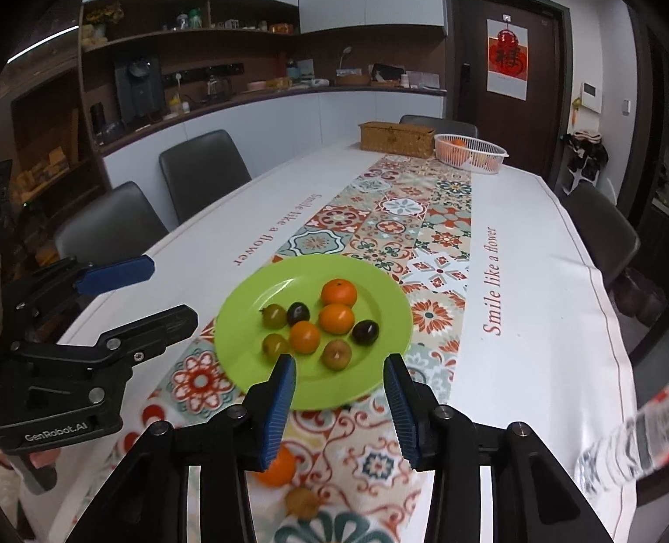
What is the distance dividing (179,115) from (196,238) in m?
0.807

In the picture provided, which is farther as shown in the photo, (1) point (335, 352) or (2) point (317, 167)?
(2) point (317, 167)

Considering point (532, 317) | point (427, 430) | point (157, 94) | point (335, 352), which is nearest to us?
point (427, 430)

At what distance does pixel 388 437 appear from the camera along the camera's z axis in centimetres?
19.8

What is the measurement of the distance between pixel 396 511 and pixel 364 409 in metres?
0.102

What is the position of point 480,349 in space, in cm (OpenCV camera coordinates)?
(16.2, 8.5, 25.9)

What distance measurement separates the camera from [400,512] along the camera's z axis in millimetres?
143

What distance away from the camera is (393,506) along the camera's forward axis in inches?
5.85

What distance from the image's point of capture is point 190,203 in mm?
935

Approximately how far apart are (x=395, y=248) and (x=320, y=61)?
216.3 cm

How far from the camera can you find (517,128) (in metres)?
1.561

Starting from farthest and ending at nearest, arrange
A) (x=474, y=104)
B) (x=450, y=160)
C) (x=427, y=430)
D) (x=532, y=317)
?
1. (x=474, y=104)
2. (x=450, y=160)
3. (x=532, y=317)
4. (x=427, y=430)

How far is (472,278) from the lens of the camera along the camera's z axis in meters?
0.351

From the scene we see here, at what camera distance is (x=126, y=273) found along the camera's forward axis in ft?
0.457

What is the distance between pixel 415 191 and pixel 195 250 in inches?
19.33

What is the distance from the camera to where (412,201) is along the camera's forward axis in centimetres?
54.6

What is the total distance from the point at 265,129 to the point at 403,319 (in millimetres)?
1423

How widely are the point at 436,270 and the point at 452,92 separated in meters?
1.924

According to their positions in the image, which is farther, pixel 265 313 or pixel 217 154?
pixel 217 154

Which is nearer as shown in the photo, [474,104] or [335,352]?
[335,352]

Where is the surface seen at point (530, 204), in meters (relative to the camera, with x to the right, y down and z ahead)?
(0.516, -0.187, 0.561)

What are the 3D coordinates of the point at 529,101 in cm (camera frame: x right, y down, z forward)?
(149.9, -137.3, 137.0)

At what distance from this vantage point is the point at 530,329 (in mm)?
270
